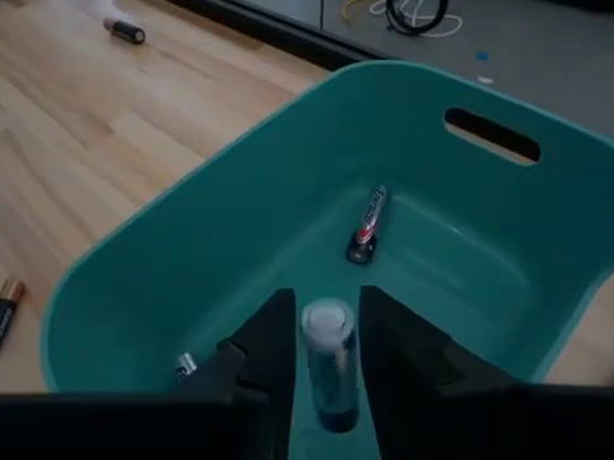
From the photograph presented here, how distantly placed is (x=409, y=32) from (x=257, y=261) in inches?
75.17

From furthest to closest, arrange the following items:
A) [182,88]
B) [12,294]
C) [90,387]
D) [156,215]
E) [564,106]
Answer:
[564,106]
[182,88]
[12,294]
[156,215]
[90,387]

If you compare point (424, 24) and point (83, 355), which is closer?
point (83, 355)

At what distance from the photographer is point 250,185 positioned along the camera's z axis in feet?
0.633

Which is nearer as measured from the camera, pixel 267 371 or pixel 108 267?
pixel 267 371

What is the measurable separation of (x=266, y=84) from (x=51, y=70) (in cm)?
20.9

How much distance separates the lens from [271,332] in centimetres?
7.8

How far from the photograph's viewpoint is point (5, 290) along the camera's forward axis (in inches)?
8.77

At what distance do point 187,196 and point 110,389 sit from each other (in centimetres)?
7.9

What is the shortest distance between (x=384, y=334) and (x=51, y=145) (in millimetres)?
321

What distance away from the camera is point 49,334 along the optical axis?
0.129 meters

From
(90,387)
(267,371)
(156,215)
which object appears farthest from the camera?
(156,215)

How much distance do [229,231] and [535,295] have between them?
0.487 ft

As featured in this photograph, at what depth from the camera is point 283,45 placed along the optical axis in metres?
0.360

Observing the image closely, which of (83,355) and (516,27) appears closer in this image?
(83,355)

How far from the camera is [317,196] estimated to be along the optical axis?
0.235 m

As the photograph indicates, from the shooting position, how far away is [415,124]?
0.719ft

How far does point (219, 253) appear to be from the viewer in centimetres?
19.8

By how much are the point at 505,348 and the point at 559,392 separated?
17.4 centimetres

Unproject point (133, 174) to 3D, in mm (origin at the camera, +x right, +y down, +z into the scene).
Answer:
(-121, -39, 282)

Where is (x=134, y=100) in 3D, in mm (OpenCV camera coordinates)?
(-142, -107, 334)

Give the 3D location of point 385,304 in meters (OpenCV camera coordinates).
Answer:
(0.017, 0.016, 0.092)

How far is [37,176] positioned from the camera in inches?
11.30
